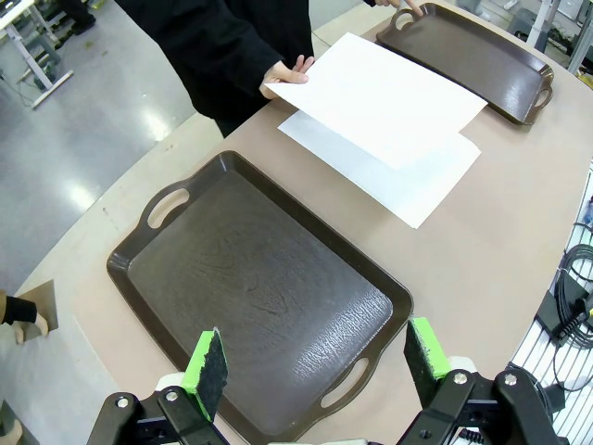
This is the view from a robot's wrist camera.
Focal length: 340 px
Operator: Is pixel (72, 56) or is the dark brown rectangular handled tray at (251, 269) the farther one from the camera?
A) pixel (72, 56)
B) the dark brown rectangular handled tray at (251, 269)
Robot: A)
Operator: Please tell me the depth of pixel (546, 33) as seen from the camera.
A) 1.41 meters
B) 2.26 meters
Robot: A)
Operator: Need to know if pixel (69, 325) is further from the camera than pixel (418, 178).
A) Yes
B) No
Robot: A)
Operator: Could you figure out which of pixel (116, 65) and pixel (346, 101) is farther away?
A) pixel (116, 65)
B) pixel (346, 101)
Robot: A)
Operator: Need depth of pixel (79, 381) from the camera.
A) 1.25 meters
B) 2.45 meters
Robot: A)
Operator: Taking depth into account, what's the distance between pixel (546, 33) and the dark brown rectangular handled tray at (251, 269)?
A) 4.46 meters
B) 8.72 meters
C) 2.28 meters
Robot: C)
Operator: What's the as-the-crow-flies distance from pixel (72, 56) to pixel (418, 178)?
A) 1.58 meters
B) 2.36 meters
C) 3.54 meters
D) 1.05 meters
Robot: C)
